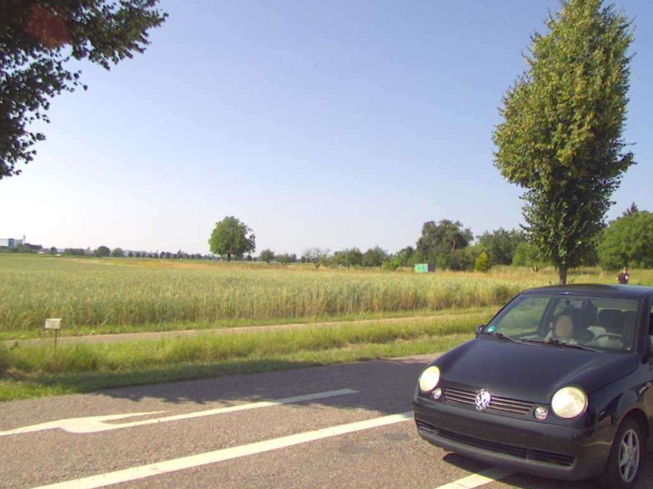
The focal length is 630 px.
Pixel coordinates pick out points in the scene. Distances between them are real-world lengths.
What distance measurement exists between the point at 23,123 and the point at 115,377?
4506 millimetres

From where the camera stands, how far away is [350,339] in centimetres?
1427

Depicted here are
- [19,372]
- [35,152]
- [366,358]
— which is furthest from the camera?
[366,358]

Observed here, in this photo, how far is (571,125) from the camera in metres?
20.1

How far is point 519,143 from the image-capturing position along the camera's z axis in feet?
67.5

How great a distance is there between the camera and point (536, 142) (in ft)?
66.8

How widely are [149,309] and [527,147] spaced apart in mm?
13515

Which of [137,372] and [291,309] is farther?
[291,309]

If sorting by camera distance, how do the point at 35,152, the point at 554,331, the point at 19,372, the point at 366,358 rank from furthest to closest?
1. the point at 366,358
2. the point at 35,152
3. the point at 19,372
4. the point at 554,331

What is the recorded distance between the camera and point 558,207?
2066 centimetres

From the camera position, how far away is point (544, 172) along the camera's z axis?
66.4ft

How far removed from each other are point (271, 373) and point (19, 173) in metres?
4.70

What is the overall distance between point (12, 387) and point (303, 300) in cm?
1350

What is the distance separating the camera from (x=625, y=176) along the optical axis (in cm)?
2124

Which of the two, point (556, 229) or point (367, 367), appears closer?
point (367, 367)

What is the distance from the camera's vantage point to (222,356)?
11573 mm

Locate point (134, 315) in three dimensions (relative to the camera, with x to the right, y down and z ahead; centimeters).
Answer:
(-518, 184, 1650)

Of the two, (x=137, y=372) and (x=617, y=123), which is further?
(x=617, y=123)

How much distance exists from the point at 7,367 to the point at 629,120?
64.9 feet

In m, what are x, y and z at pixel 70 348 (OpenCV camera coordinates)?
(-4.22, 1.66, 10.01)

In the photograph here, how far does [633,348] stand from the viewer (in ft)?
15.7

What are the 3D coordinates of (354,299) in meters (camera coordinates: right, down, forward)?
(0.96, 1.91, 22.29)

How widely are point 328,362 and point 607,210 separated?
13648 mm
